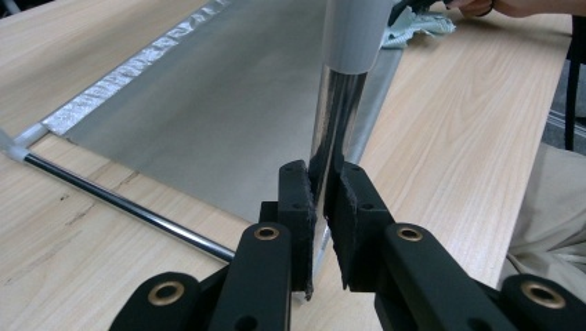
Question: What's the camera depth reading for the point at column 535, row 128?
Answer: 29.5 cm.

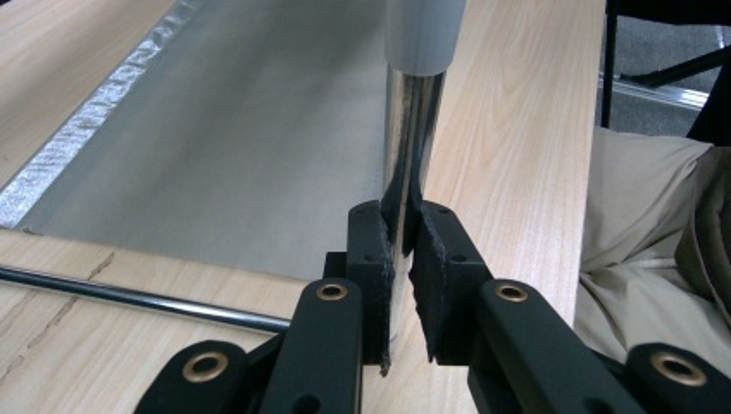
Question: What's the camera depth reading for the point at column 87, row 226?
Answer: 24.3 cm.

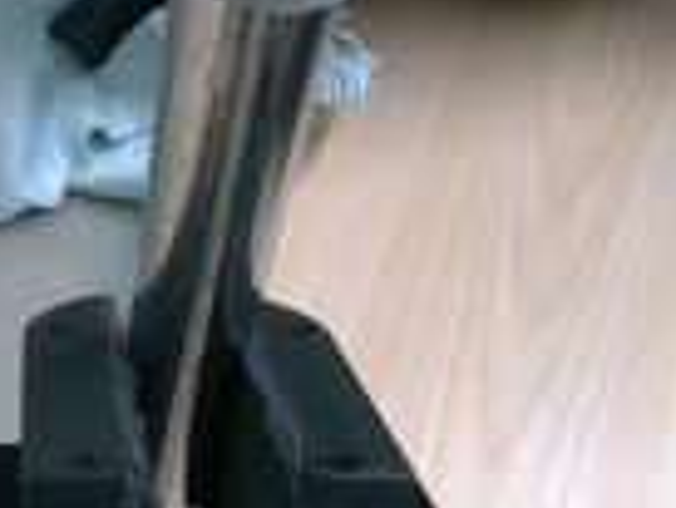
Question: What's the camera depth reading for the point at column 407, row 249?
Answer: 28.4 cm.

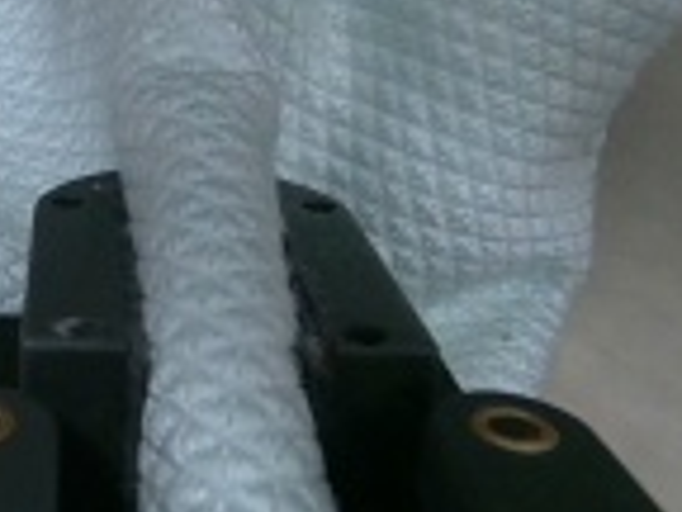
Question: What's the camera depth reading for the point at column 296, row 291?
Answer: 8.4 cm.

